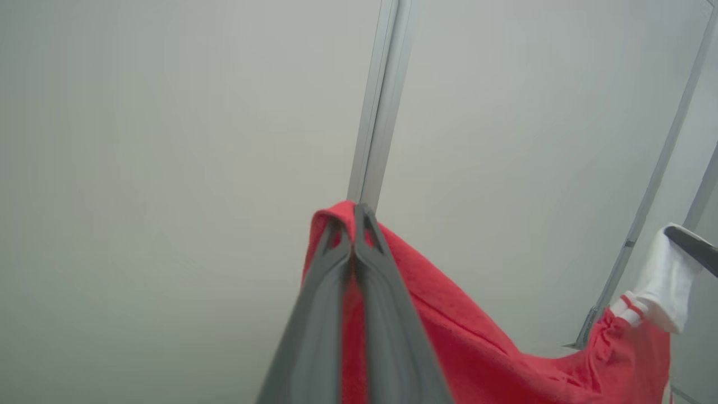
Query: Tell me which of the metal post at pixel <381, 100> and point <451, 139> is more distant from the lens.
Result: point <451, 139>
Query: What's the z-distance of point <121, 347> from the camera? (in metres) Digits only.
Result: 0.439
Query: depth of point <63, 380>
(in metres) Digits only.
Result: 0.419
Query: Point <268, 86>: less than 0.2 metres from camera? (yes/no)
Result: No.
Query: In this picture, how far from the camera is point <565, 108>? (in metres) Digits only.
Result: 0.645
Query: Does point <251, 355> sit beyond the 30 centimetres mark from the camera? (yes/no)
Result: Yes.
